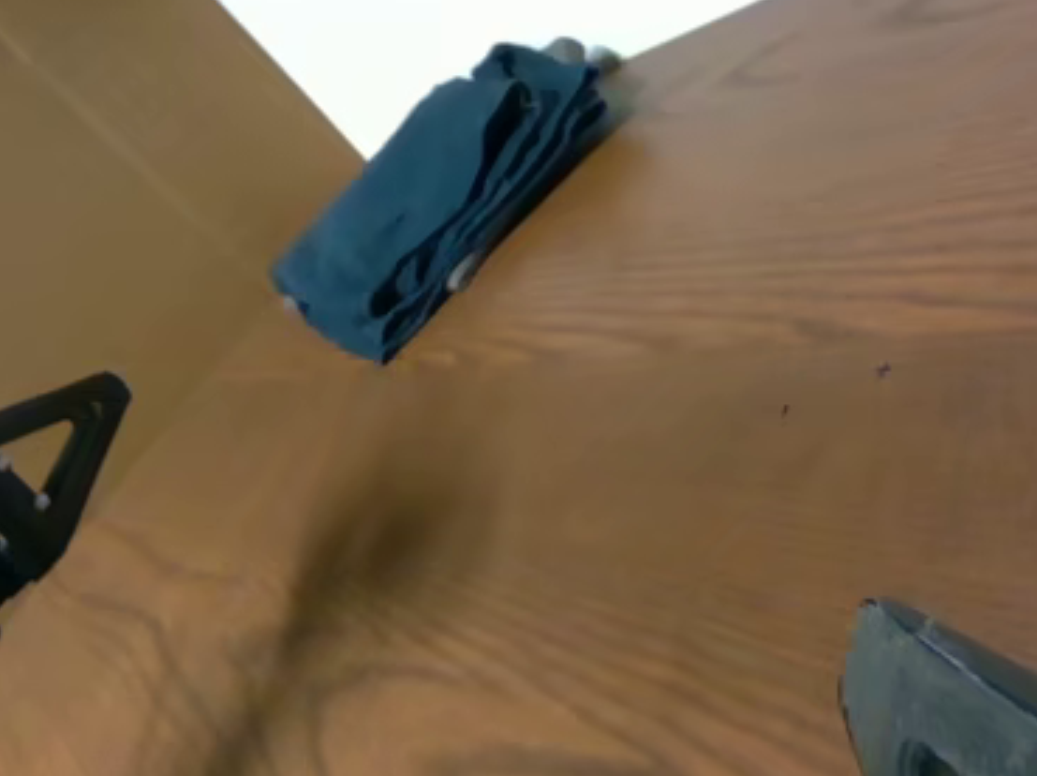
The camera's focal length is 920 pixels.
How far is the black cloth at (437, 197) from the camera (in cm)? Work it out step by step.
Physical size ≈ 29.6 cm
Edges: (316, 327), (563, 63)
Size in the image = √((563 - 316)² + (327 - 63)²) = 362 px
Distance from the camera = focal length × physical size / size in the image = 920 × 29.6 / 362 = 75.2 cm
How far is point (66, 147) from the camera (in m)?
0.985
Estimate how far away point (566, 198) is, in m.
0.652
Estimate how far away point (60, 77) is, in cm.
98.4
